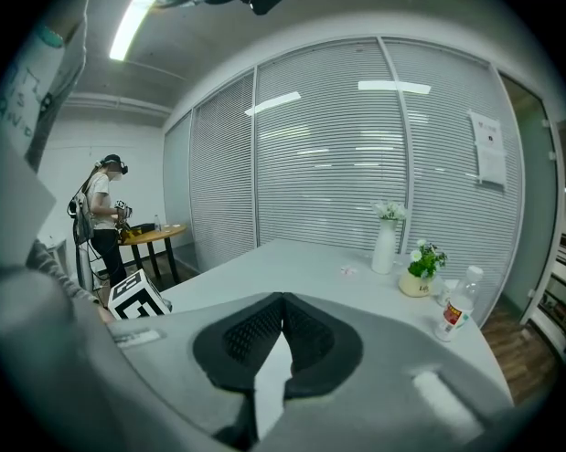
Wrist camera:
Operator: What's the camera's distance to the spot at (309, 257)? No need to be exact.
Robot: 75 centimeters
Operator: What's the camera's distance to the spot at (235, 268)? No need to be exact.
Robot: 62 centimeters
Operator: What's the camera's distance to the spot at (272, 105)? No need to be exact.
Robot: 92 centimeters
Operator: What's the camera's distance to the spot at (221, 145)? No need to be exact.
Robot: 123 centimeters
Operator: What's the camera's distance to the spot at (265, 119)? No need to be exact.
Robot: 97 centimeters
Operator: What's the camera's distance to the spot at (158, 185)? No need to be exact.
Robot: 199 centimeters
